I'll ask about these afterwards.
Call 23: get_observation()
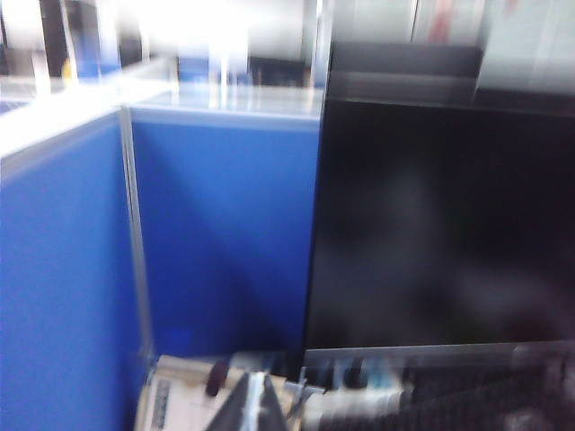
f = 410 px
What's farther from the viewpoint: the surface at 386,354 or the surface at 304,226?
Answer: surface at 304,226
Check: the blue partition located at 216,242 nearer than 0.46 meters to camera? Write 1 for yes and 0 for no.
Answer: 0
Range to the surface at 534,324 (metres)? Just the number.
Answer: 0.564
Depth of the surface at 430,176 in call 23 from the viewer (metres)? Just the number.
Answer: 0.461
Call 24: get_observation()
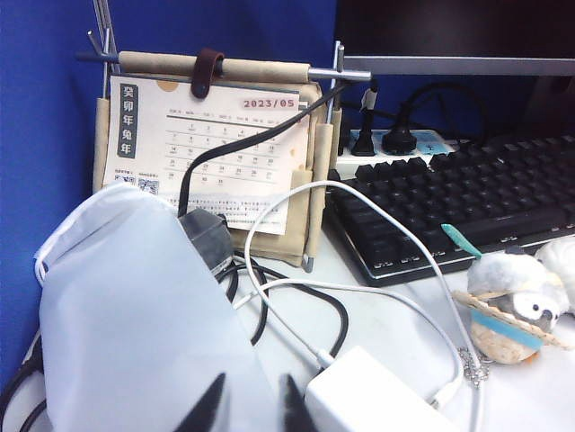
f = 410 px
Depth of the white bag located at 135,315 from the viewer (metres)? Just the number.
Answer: 0.220
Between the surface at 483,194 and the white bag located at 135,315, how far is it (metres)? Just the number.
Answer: 0.314
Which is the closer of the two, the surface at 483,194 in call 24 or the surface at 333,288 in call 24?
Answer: surface at 333,288 in call 24
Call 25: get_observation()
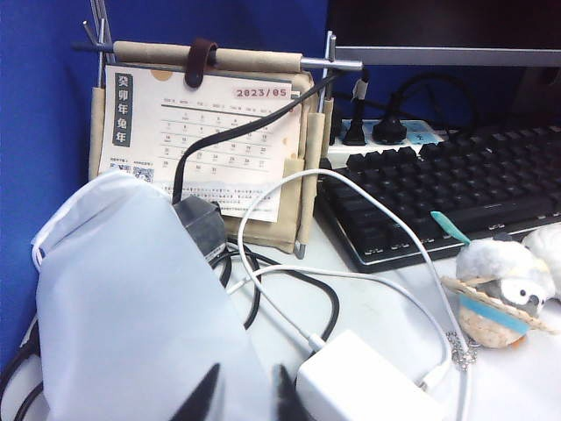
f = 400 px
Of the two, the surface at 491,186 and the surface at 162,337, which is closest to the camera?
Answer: surface at 162,337
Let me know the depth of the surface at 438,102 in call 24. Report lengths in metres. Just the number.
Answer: 0.553
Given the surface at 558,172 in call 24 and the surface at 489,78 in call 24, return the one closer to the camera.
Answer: surface at 558,172 in call 24
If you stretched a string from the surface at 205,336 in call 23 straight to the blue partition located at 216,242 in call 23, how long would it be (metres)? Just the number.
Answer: 0.174
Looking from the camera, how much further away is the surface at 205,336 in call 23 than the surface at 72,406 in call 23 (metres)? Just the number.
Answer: 0.294
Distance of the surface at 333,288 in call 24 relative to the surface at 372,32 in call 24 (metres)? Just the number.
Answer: 0.222
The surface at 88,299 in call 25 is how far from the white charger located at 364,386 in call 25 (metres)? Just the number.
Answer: 0.156
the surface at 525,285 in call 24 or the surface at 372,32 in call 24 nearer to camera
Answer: surface at 525,285 in call 24
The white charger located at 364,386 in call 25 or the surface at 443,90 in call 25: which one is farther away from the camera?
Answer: surface at 443,90 in call 25
